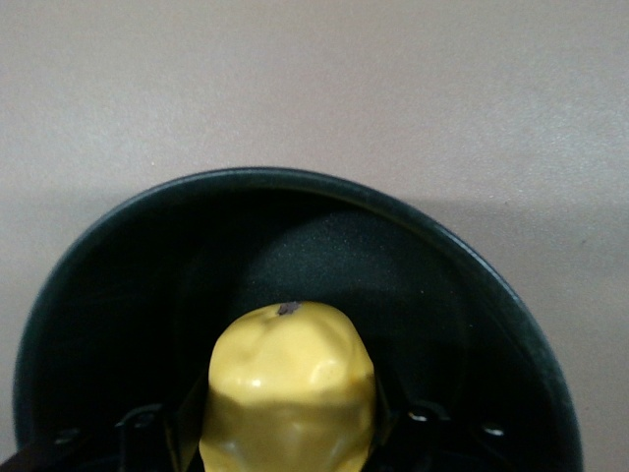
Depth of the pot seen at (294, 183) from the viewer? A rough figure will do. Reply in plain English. The pot seen at (294, 183) lies at roughly 100 mm from the camera.
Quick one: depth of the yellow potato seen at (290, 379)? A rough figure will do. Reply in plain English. Measured from the camera, the yellow potato seen at (290, 379) is 130 mm away.
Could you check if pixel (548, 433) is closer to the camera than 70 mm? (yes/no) No
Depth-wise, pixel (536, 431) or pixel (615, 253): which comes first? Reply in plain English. In the depth comparison of pixel (536, 431) and pixel (615, 253), the closer one is pixel (536, 431).
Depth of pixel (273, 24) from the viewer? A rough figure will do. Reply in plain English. The distance between the lens and pixel (273, 24) is 177 mm.
